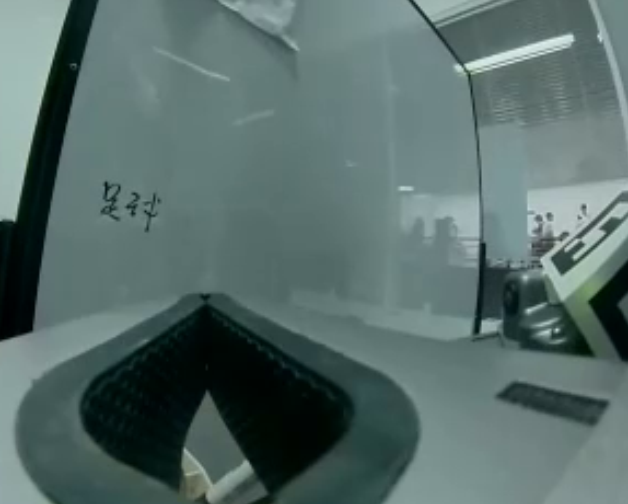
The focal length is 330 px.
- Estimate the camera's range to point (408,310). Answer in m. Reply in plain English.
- The camera is separated from point (408,310) by 0.642 m.
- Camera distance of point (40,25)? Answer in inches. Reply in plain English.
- The camera sees point (40,25) at a depth of 50.0 in.
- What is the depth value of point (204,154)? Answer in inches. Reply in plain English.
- The depth of point (204,154) is 10.2 in.
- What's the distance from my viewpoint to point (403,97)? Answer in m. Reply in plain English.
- The estimated depth of point (403,97) from the camera is 0.597 m.
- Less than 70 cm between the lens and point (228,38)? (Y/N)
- Y.
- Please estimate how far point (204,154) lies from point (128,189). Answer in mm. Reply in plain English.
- In the real scene, point (204,154) and point (128,189) are separated by 76 mm, point to point.
